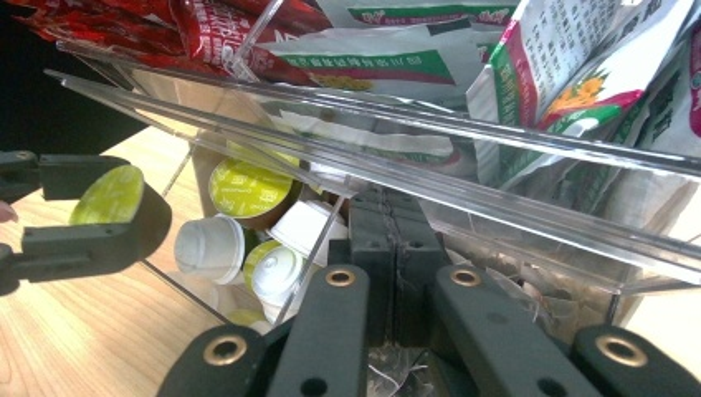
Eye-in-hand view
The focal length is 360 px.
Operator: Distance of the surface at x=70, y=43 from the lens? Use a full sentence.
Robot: The estimated depth of the surface at x=70, y=43 from the camera is 15.6 centimetres.
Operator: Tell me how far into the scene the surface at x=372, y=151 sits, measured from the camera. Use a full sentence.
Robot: Along the camera's viewing axis, the surface at x=372, y=151 is 9.4 centimetres out.
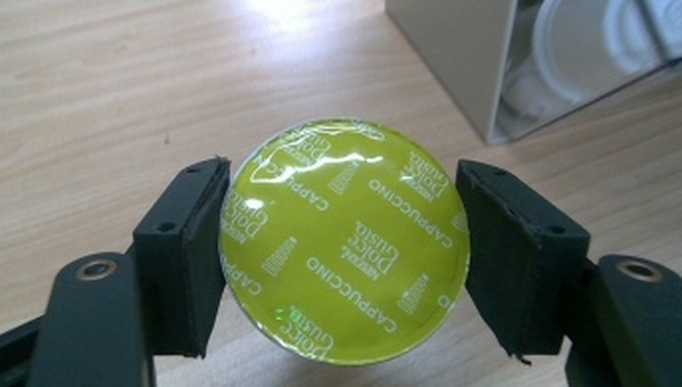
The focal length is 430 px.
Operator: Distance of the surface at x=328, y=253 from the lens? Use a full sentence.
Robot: The estimated depth of the surface at x=328, y=253 from the camera is 7.9 centimetres.
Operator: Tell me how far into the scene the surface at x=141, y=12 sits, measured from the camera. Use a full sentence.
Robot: Along the camera's viewing axis, the surface at x=141, y=12 is 27.9 centimetres out.
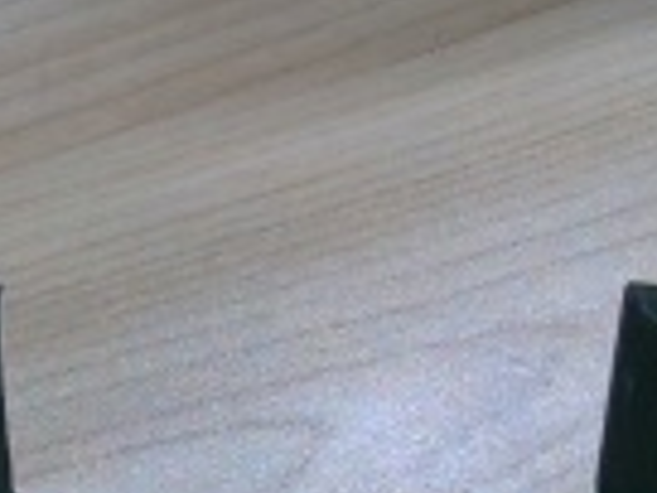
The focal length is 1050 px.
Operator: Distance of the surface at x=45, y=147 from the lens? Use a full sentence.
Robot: The estimated depth of the surface at x=45, y=147 from the camera is 15.4 centimetres.
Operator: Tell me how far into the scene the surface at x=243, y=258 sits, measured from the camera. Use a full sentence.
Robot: Along the camera's viewing axis, the surface at x=243, y=258 is 14.8 centimetres out.
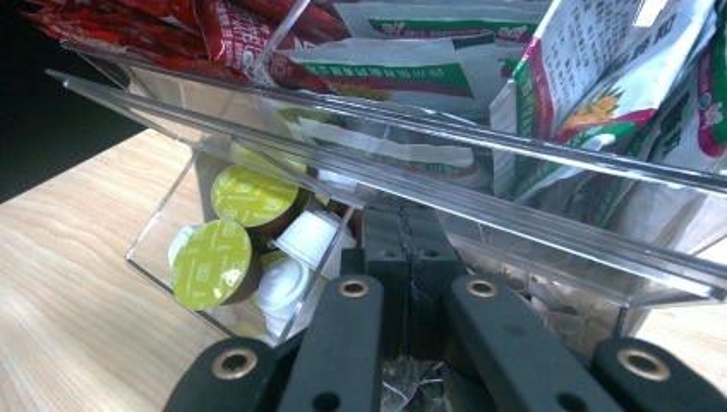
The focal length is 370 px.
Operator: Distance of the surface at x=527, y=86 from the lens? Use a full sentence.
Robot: The estimated depth of the surface at x=527, y=86 from the camera is 9.4 centimetres.
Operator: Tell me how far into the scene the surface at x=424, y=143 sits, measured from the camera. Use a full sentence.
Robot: Along the camera's viewing axis, the surface at x=424, y=143 is 10.1 centimetres out.
